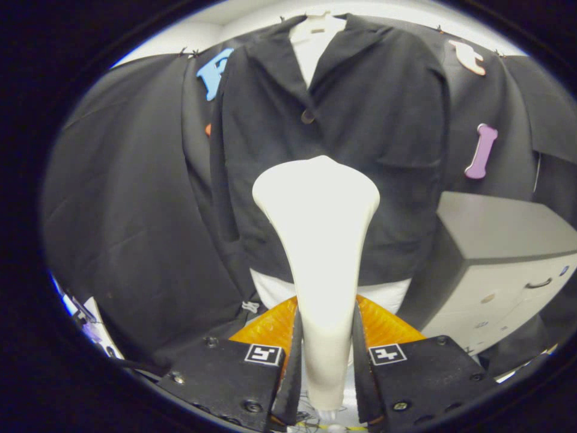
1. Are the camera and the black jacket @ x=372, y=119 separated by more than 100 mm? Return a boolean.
true
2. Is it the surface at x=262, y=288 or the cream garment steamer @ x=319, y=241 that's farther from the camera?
Looks like the surface at x=262, y=288.
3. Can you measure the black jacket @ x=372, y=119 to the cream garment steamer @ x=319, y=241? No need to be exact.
Estimated: 20 cm.
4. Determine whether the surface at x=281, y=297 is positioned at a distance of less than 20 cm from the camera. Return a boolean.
false
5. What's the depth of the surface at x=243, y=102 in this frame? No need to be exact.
23 cm, roughly.
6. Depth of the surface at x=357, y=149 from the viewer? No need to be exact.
Roughly 22 cm from the viewpoint.
